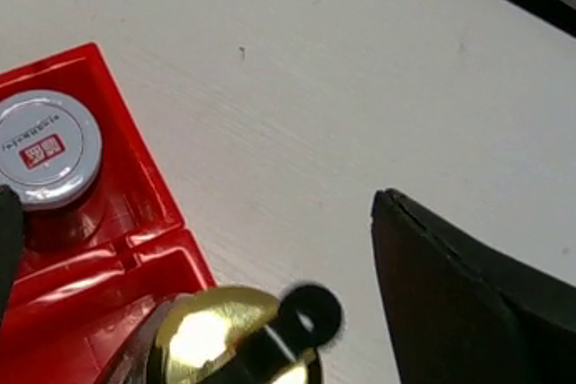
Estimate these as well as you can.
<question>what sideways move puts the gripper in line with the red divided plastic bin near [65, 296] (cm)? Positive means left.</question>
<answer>7.0</answer>
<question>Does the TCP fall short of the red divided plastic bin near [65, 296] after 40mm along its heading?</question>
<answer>yes</answer>
